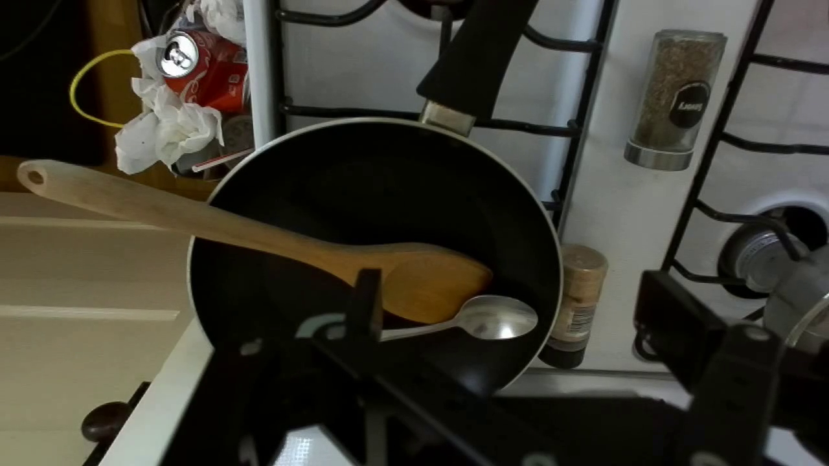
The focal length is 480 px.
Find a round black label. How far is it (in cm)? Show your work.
Location: (689, 105)
Edge pixels: (674, 98), (704, 108)
Size in pixels = sqrt((704 - 674)^2 + (108 - 98)^2) = 32 px
Physical size ≈ 2.2 cm
Distance from the camera = focal length * physical size / size in pixels = 480 * 2.2 / 32 = 33.0 cm
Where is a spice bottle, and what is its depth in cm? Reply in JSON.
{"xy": [686, 50], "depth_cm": 30.8}
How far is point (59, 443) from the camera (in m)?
0.648
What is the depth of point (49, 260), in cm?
103.7
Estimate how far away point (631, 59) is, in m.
0.345
